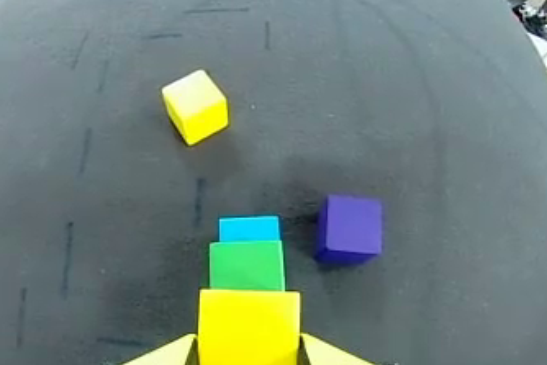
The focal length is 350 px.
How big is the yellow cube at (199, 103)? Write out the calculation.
Real size ~ 3.3 cm
Edge pixels: (173, 118), (220, 93)
Apparent size = sqrt((220 - 173)**2 + (118 - 93)**2) = 53 px
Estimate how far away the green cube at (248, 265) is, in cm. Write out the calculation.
Real size ~ 2.9 cm
Edge pixels: (210, 265), (282, 265)
Apparent size = 282 - 210 = 72 px
Depth = focal length * real size / apparent size = 350 * 2.9 / 72 = 14.1 cm
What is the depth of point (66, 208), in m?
0.207
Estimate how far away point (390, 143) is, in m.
0.227
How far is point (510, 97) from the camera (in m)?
0.250
